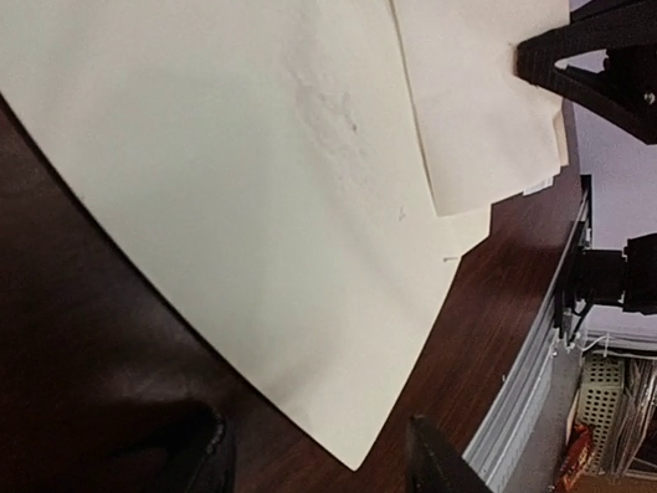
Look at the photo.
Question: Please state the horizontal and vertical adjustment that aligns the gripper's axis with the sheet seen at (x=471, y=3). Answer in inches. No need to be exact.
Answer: Right: 2 inches and up: 4 inches.

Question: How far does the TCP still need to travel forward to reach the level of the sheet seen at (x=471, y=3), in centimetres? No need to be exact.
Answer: Approximately 9 centimetres.

